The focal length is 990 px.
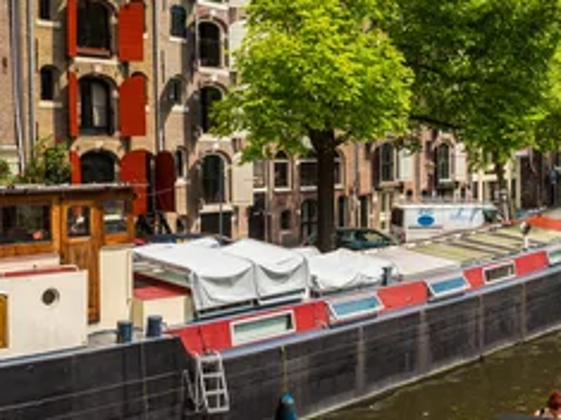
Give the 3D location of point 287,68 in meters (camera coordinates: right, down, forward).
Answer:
(0.21, -3.70, 25.89)

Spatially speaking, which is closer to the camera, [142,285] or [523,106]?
[142,285]

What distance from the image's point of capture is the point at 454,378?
22.8m

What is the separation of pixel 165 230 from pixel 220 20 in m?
9.33

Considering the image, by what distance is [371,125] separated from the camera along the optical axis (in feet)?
88.9

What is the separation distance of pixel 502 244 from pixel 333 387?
34.7 feet

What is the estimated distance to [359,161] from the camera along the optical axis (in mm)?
47181

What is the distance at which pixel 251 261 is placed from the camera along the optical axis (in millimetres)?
19621

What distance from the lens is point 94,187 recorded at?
17422 millimetres

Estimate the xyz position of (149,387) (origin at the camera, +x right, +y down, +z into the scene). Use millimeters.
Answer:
(-2012, 2784, 16173)

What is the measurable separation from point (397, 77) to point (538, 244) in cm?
666

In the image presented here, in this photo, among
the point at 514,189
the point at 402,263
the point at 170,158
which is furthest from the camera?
the point at 514,189

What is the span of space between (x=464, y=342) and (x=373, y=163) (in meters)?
24.9

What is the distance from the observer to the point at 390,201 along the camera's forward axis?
4967cm

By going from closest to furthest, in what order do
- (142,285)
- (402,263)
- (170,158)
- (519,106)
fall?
(142,285), (402,263), (519,106), (170,158)

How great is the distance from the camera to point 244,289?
1925 centimetres

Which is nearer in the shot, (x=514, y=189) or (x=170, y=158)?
(x=170, y=158)

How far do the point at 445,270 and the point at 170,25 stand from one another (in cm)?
1951

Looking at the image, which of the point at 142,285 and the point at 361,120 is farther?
the point at 361,120

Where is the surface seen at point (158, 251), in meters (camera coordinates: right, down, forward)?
(-2.33, 0.80, 20.01)

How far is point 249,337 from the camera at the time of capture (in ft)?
59.8

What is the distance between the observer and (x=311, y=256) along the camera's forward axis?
74.2ft

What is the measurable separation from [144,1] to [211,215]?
8.94 meters
